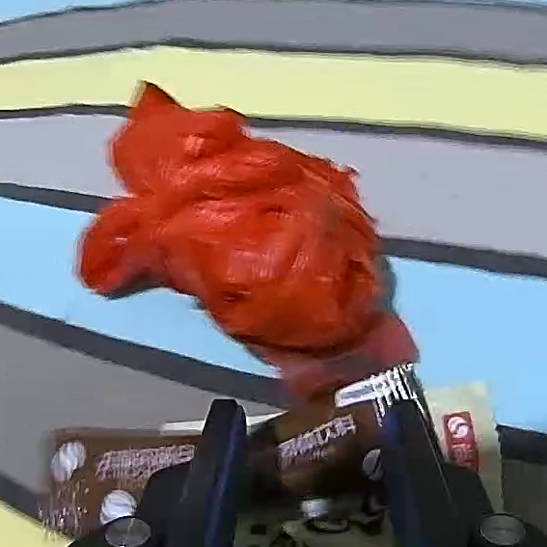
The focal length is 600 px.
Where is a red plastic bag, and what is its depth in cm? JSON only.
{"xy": [256, 227], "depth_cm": 12.0}
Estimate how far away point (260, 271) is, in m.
0.114
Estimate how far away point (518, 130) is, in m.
0.190
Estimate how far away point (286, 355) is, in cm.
12.9
